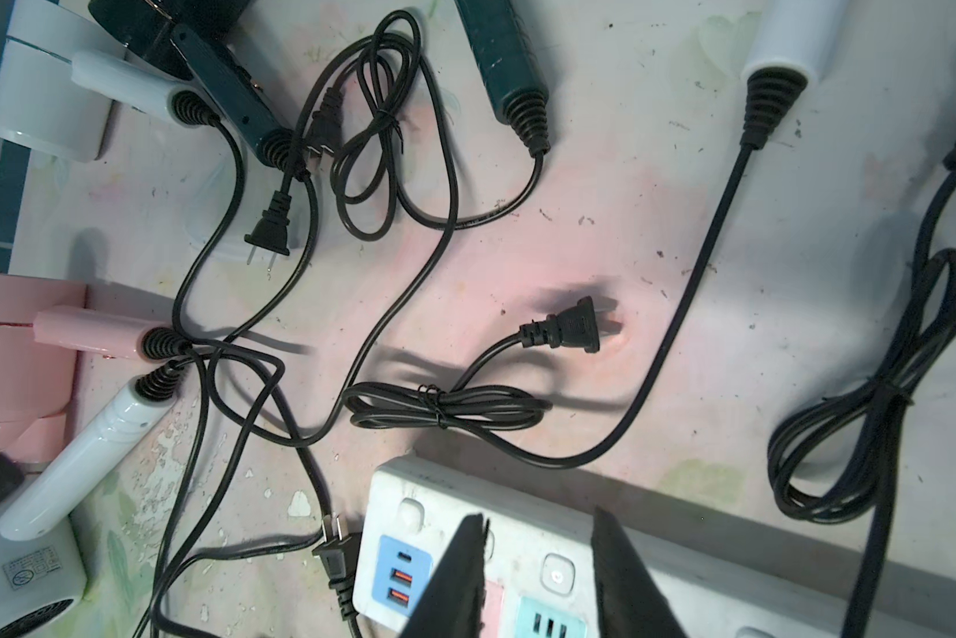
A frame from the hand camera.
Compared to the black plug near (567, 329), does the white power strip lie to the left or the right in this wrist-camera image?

Right.

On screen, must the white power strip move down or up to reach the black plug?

Up.

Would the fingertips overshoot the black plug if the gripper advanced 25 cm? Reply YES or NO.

YES.

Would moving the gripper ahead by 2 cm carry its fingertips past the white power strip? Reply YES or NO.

NO.

